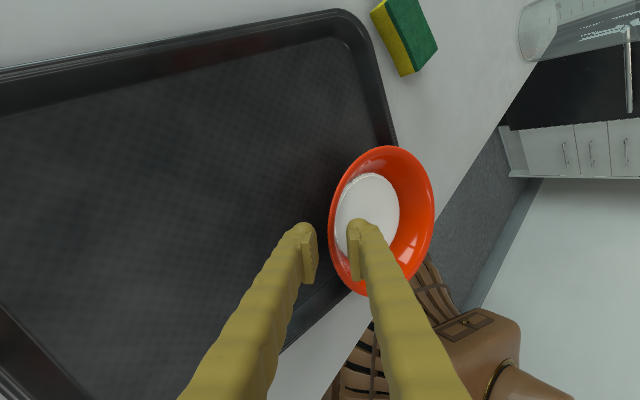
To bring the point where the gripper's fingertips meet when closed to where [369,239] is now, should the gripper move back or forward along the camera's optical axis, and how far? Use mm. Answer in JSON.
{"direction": "back", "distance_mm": 34}

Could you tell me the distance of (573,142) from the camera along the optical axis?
175.0 cm

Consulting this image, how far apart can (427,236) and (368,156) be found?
131 millimetres

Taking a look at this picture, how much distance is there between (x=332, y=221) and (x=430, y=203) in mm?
141

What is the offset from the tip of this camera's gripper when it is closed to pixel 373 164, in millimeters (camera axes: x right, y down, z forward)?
(45, -75, 53)

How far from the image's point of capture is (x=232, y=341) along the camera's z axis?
0.099 m

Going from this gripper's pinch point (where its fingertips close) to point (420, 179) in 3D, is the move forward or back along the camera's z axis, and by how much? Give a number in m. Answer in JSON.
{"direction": "forward", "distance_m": 0.074}

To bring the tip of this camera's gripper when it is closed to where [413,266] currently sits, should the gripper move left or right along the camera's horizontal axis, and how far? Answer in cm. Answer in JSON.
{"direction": "right", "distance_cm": 9.5}

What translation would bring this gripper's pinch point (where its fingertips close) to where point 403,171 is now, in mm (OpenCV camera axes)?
(82, -70, 72)

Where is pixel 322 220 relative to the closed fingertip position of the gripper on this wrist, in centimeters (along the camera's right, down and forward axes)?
(-0.8, -1.7, 5.4)

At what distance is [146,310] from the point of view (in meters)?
0.201

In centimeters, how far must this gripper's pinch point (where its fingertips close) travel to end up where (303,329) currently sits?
9.6

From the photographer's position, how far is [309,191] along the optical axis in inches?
10.72

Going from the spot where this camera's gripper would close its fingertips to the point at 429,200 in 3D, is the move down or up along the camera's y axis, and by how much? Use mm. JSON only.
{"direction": "up", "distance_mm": 38}

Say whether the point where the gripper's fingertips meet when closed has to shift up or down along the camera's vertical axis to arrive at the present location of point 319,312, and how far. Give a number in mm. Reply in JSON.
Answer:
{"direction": "down", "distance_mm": 74}

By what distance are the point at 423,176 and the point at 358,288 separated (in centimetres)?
14.1

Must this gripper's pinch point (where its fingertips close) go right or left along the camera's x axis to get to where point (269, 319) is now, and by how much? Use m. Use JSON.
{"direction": "left", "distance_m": 0.031}

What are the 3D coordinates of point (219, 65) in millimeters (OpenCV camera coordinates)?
(-79, -106, 215)

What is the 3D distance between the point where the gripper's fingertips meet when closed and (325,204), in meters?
0.064

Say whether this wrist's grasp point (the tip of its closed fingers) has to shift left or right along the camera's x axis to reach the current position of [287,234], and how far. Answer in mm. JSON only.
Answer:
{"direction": "left", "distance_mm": 36}
